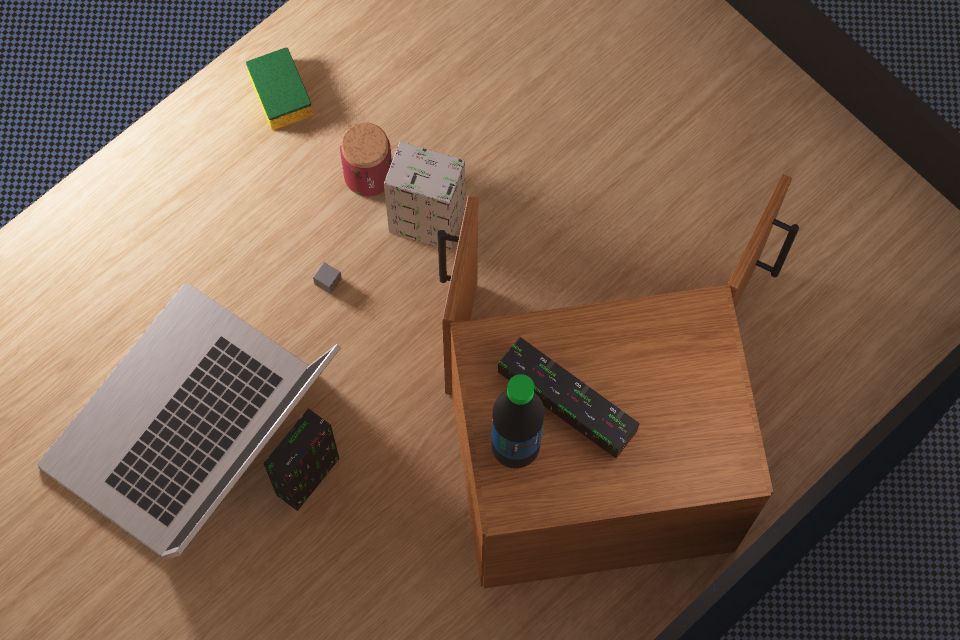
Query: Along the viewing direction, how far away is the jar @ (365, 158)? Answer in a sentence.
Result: The jar @ (365, 158) sits 2.54 m from the camera.
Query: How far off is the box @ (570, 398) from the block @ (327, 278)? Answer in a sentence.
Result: The Euclidean distance from the block @ (327, 278) to the box @ (570, 398) measures 0.54 m.
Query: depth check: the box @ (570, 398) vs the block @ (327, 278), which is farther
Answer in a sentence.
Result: Of the pair the box @ (570, 398) and the block @ (327, 278), the one farther out is the block.
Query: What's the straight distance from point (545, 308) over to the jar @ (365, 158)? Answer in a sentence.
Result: The segment joining point (545, 308) and the jar @ (365, 158) has a length of 0.34 m.
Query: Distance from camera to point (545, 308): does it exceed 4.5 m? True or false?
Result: false
